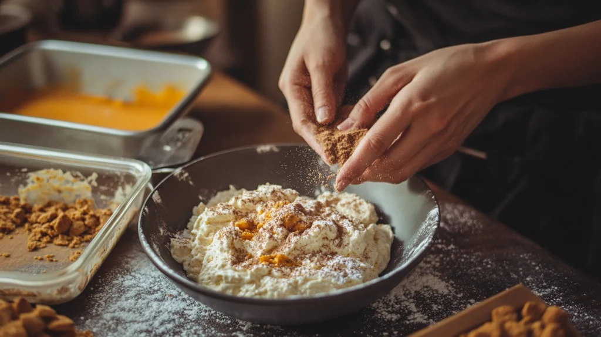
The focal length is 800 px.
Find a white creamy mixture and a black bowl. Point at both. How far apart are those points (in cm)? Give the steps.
White creamy mixture: at (283, 243), depth: about 61.9 cm
Black bowl: at (297, 176), depth: about 70.9 cm
Offset in the image plane: about 5.2 cm
Depth offset = 70.9 - 61.9 = 9.0 cm
Distance = sqrt(offset in the image plane^2 + depth offset^2) = sqrt(5.2^2 + 9.0^2) = 10.4 cm
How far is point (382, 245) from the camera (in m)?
0.64
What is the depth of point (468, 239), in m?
0.71
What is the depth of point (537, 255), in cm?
68.8
